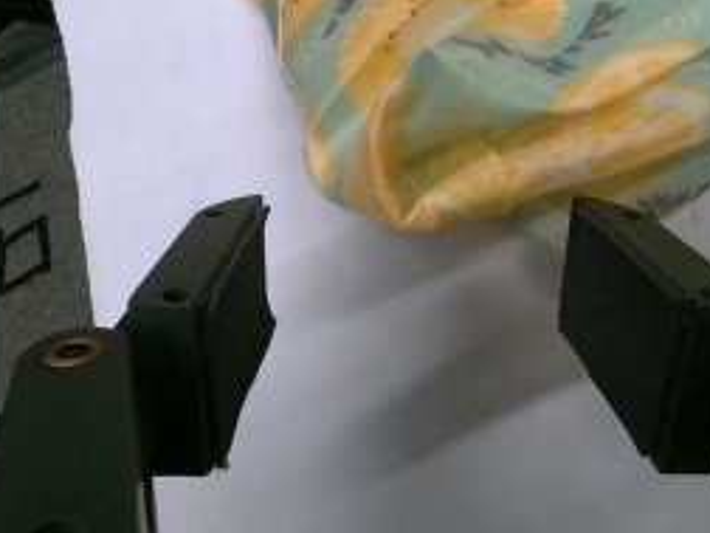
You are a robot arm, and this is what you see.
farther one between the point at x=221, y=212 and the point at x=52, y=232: The point at x=52, y=232
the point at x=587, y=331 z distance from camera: 95 mm
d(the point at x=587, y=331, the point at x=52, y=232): 1094 mm
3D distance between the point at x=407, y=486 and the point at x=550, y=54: 87 mm
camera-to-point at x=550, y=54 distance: 107 mm
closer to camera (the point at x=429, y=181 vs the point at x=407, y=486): The point at x=429, y=181
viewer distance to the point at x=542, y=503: 114 mm
